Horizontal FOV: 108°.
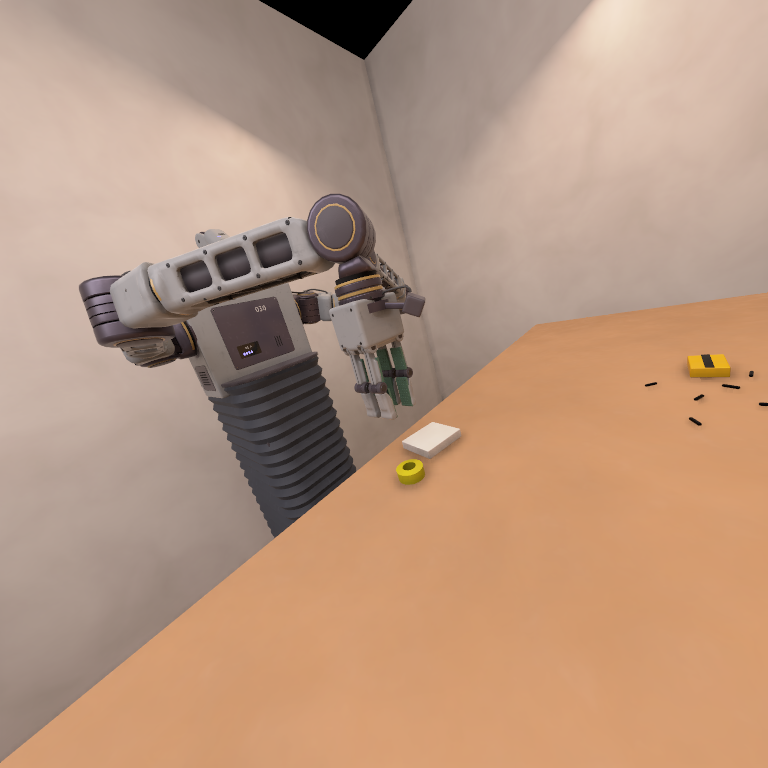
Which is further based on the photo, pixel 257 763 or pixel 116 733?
pixel 116 733

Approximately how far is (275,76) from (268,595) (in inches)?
99.88

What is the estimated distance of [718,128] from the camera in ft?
4.198

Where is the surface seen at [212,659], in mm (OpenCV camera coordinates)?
(-178, 286, 288)

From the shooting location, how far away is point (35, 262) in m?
1.021

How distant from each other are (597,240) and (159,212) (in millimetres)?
2367

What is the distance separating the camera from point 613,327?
0.992 metres

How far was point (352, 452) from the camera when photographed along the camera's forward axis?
2083 mm

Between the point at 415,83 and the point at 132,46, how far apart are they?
1692mm

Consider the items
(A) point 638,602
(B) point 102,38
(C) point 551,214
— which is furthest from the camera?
(C) point 551,214

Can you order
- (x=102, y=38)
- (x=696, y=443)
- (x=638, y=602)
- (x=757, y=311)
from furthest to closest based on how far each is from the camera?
1. (x=102, y=38)
2. (x=757, y=311)
3. (x=696, y=443)
4. (x=638, y=602)

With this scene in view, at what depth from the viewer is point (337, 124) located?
1.990 metres

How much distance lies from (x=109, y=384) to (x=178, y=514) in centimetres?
66.3

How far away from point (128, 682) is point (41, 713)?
154.3 centimetres

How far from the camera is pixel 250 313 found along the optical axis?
34.48 inches

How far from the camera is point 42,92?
1.033 m

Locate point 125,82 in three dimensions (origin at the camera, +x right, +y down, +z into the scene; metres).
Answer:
(-1.111, -1.296, 1.195)

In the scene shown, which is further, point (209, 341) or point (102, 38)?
point (102, 38)

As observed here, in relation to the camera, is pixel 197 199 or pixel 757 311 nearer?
pixel 757 311

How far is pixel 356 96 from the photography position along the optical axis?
211.6cm

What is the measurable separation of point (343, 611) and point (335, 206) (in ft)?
1.452

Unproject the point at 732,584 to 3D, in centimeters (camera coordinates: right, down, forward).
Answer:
(29.2, 16.8, 23.3)

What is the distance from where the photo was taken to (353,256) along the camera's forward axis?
330mm
